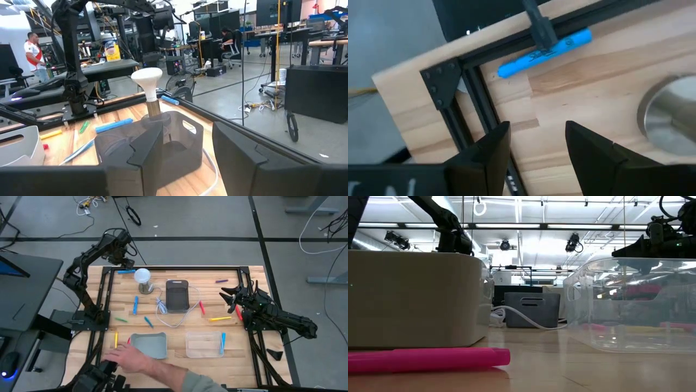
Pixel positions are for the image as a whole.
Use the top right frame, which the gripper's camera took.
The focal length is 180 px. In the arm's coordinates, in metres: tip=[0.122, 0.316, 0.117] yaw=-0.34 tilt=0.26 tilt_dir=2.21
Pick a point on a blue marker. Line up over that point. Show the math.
Blue marker: at (544, 53)
Going straight down, the gripper lands at: (552, 93)
Offset right in the image ≈ -0.008 m
Offset up in the image ≈ 0.052 m
Image right, in the arm's axes = (cos(yaw), sin(yaw)) = (cos(-0.34), sin(-0.34)) = (0.943, -0.333)
Image up, in the arm's axes = (-sin(yaw), cos(yaw)) = (0.333, 0.943)
Move = offset right × image right + offset up × image up = -0.008 × (0.943, -0.333) + 0.052 × (0.333, 0.943) = (0.010, 0.052) m
Goal = tip + move = (0.122, 0.316) + (0.010, 0.052) = (0.132, 0.368) m
Distance to move = √(0.010² + 0.052²) = 0.053 m
Lined up to begin with (within 0.02 m)? 0.053 ≥ 0.02, so no
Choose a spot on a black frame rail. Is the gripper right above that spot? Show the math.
Black frame rail: at (478, 93)
Going straight down, the gripper lands at: (552, 93)
Offset right in the image ≈ -0.096 m
Offset up in the image ≈ 0.001 m
Image right, in the arm's axes = (cos(yaw), sin(yaw)) = (cos(-0.34), sin(-0.34)) = (0.943, -0.333)
Image up, in the arm's axes = (-sin(yaw), cos(yaw)) = (0.333, 0.943)
Move = offset right × image right + offset up × image up = -0.096 × (0.943, -0.333) + 0.001 × (0.333, 0.943) = (-0.090, 0.033) m
Goal = tip + move = (0.122, 0.316) + (-0.090, 0.033) = (0.032, 0.349) m
Distance to move = √((-0.090)² + 0.033²) = 0.096 m
Lined up (within 0.02 m)? 0.096 ≥ 0.02, so no
